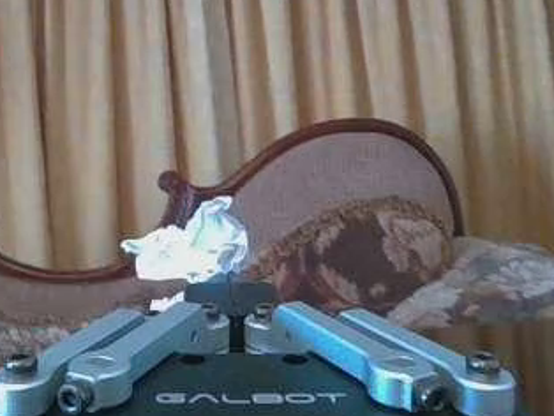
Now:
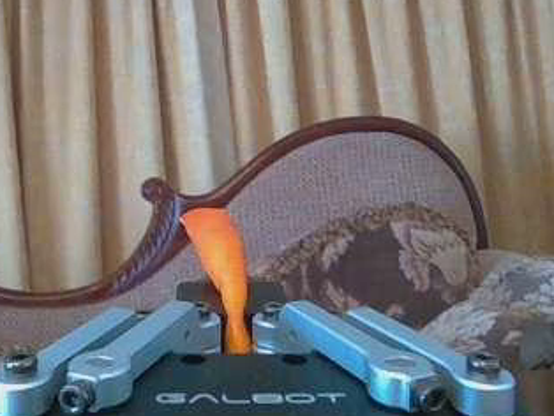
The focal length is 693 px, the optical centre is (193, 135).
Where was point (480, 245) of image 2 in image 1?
[456, 233]
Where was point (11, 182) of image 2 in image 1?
[37, 172]
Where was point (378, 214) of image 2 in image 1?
[366, 205]
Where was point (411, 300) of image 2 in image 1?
[393, 280]
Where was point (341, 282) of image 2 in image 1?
[333, 264]
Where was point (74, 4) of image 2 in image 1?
[95, 10]
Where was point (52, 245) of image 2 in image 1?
[73, 230]
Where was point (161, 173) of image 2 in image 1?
[174, 165]
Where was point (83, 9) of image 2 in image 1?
[103, 15]
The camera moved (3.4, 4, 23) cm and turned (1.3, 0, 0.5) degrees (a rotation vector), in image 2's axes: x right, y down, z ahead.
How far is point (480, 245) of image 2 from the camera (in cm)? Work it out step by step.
In image 1: (456, 233)
Lens distortion: small
Without the rotation = (456, 233) rotated by (-1.3, 0, -0.5) degrees = (458, 247)
Disparity in x = 458 − 480 = -22 px
Pixels from centre = 458 − 193 = 265 px
Depth = (focal length × move right − pixels from centre × move ahead) ÷ disparity = (693 × 3.4 − 265 × 23) ÷ (-22) = (2356.2 − 6095) ÷ (-22) = -3738.8 ÷ (-22) = 169.9 cm
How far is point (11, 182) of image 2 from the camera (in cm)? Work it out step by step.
In image 1: (37, 172)
Lens distortion: small
Without the rotation = (37, 172) rotated by (-1.3, 0, -0.5) degrees = (37, 189)
Disparity in x = 37 − 11 = 26 px
Pixels from centre = 37 − 193 = -156 px
Depth = (focal length × move right − pixels from centre × move ahead) ÷ disparity = (693 × 3.4 − (-156) × 23) ÷ 26 = (2356.2 − (-3588)) ÷ 26 = 5944.2 ÷ 26 = 228.6 cm
